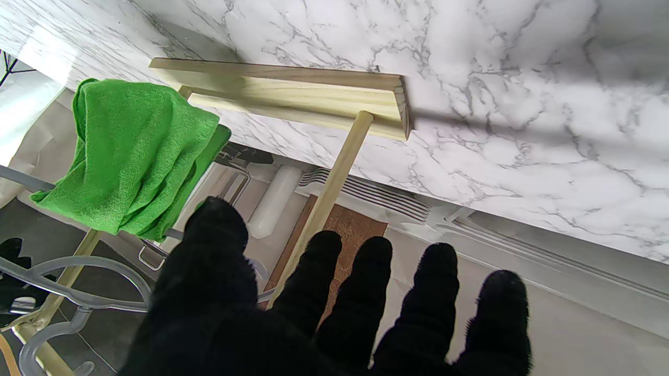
(1) Distance of the surface at (x=448, y=78) relative to the surface at (x=481, y=30), in inches? Reply in plain English.
Solution: Roughly 1.8 inches.
(2) Tell me the distance from the viewpoint to the surface at (x=481, y=30). Answer in inches. Reply in plain English.
Solution: Somewhere near 6.2 inches.
(3) Let me check the distance from the surface at (x=216, y=50) to the surface at (x=293, y=127). Answer in inches. Reply in plain English.
Solution: 5.7 inches or so.
(4) Along the viewing direction, how far away is the surface at (x=448, y=78), in inches? Reply in plain English.
Solution: 7.9 inches from the camera.
(5) The surface at (x=573, y=178) is how far from the camera, in inches? Reply in plain English.
Solution: That's 10.0 inches.
(6) Which one is farther, camera-wise: the surface at (x=293, y=127) or the surface at (x=172, y=51)? Reply in plain English.
Solution: Farther: the surface at (x=293, y=127)
